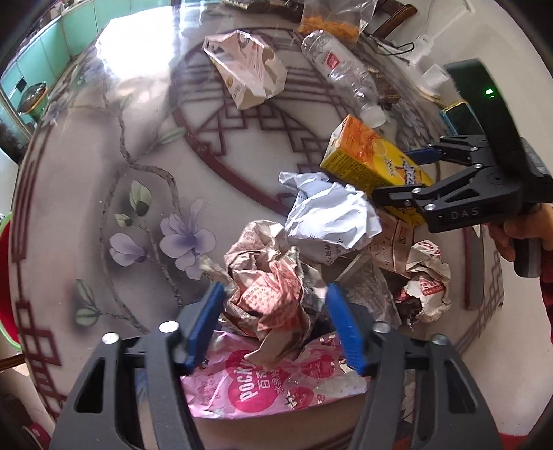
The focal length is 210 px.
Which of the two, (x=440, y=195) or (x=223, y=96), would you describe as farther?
(x=223, y=96)

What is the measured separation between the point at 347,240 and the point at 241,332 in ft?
0.283

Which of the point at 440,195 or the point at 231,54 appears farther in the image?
the point at 231,54

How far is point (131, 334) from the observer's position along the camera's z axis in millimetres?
120

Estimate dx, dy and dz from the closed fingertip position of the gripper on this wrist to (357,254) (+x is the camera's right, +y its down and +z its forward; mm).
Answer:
(65, -18, 30)

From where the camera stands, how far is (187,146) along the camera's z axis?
0.546 feet

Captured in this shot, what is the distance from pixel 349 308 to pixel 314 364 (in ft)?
0.277

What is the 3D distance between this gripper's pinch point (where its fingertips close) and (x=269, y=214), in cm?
6.5

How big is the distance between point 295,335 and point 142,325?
0.372 feet

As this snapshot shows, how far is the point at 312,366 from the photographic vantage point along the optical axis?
138mm

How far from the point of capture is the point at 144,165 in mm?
152

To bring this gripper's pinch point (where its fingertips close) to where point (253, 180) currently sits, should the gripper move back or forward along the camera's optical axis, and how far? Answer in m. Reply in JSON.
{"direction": "forward", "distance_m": 0.044}

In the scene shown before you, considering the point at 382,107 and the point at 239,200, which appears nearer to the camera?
the point at 239,200

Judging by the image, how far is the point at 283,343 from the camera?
10.1 centimetres

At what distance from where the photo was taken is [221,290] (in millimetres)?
103

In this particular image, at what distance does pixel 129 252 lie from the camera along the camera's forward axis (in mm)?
134

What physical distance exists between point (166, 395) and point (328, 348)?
0.414 feet

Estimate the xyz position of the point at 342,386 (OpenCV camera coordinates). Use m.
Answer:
(0.051, 0.120, 0.130)

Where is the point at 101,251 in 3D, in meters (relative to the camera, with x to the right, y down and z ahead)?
(-0.141, 0.014, 0.127)

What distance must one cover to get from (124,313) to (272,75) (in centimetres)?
23.7

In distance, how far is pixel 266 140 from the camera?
188 mm

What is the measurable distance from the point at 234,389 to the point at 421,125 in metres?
0.470

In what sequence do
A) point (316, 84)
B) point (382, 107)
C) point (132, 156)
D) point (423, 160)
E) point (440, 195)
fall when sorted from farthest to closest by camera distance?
point (382, 107) > point (316, 84) > point (423, 160) > point (132, 156) > point (440, 195)

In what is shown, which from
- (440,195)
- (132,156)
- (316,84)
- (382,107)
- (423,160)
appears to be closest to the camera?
(440,195)

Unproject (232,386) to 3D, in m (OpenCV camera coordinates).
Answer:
(-0.031, 0.106, 0.118)

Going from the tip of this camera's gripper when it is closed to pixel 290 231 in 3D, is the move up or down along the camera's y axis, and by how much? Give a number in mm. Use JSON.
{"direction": "up", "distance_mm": 36}

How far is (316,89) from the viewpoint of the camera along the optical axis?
0.230 meters
